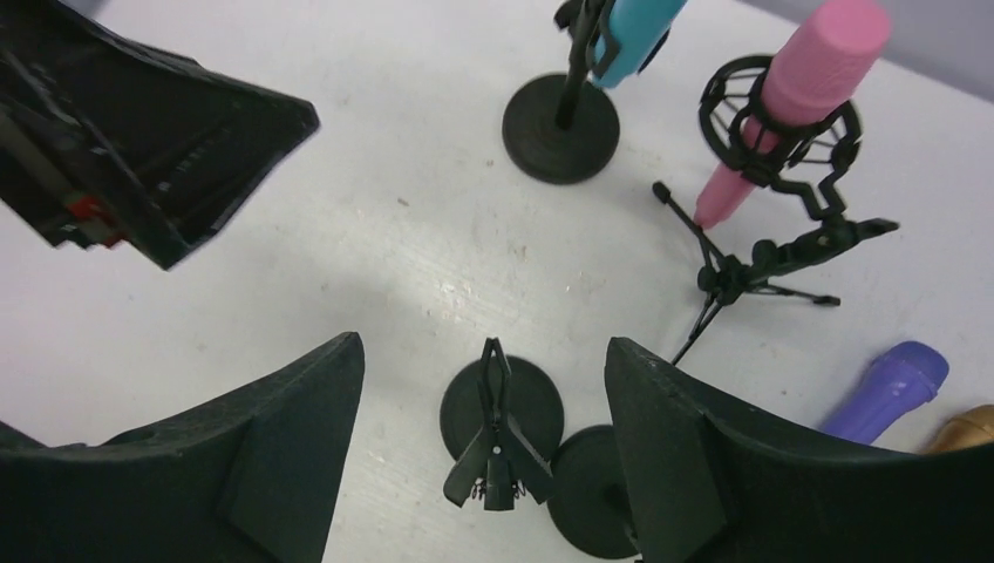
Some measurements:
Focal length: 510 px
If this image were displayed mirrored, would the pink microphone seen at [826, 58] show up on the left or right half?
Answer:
left
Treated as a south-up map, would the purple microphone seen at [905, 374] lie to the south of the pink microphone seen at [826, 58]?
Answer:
no
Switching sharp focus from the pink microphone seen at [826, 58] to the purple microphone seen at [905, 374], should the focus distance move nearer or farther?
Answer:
farther
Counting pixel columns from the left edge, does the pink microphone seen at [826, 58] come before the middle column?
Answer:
no
